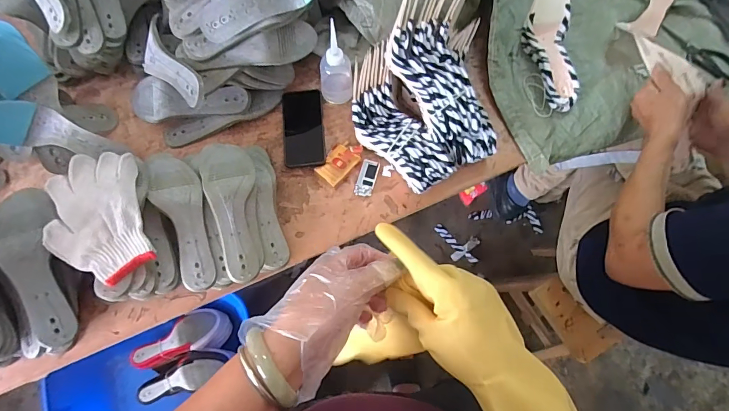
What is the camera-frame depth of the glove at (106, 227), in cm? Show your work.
Edges: (107, 151), (107, 286)
True size parallel to the image plane ≈ 20.1 cm
Apparent size = 286 − 151 = 135 px
Focal length ≈ 390 px
Depth = focal length × true size / apparent size = 390 × 20.1 / 135 = 58.1 cm
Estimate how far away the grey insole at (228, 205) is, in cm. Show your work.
Edges: (220, 143), (253, 280)
True size parallel to the image plane ≈ 23.1 cm
Apparent size = √((253 − 220)² + (280 − 143)²) = 141 px
Depth = focal length × true size / apparent size = 390 × 23.1 / 141 = 63.9 cm
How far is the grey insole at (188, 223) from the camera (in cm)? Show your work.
Edges: (166, 153), (191, 291)
True size parallel to the image plane ≈ 23.0 cm
Apparent size = √((191 − 166)² + (291 − 153)²) = 140 px
Depth = focal length × true size / apparent size = 390 × 23.0 / 140 = 64.1 cm
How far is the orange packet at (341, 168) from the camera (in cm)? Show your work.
Edges: (360, 145), (326, 182)
True size parallel to the image plane ≈ 9.4 cm
Apparent size = √((360 − 326)² + (182 − 145)²) = 50 px
Depth = focal length × true size / apparent size = 390 × 9.4 / 50 = 73.3 cm
